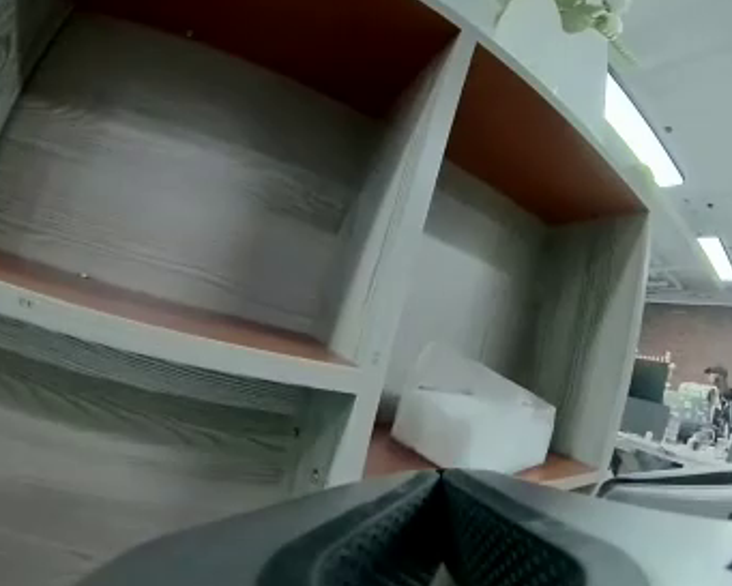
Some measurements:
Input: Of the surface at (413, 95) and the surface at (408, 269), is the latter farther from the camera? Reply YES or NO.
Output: NO
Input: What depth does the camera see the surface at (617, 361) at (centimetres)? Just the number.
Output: 24.2
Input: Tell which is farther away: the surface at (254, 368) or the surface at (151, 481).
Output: surface at (151, 481)
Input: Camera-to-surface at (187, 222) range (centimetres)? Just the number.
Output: 23.6
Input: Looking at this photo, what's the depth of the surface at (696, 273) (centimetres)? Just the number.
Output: 283.7
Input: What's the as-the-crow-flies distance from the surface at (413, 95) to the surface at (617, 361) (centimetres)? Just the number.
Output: 28.8
